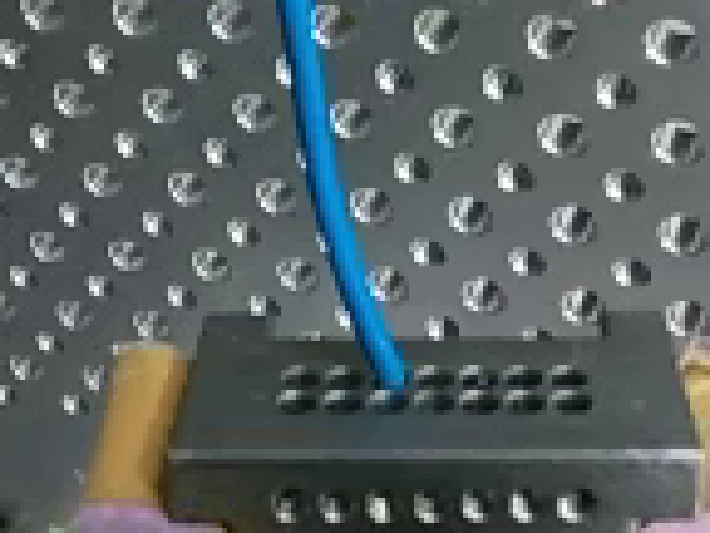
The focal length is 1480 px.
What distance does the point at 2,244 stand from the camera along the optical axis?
329 mm

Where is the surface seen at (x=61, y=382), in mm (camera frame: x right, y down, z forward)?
(-69, 27, 355)

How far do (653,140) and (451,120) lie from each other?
0.037 m

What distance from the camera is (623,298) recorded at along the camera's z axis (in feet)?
0.905

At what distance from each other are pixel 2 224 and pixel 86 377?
0.046 m

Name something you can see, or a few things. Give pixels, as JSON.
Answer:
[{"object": "black connector block", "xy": [431, 426]}]

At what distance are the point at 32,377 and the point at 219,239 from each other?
81 mm

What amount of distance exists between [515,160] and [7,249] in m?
0.125

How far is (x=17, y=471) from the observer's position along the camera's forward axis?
0.387 meters

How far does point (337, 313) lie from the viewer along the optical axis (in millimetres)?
306

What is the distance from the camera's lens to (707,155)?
248 mm

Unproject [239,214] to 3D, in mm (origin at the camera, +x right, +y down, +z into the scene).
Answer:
(-23, -10, 297)

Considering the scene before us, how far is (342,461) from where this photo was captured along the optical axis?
11.3 cm

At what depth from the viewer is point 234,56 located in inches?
10.63

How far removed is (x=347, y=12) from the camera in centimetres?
25.4
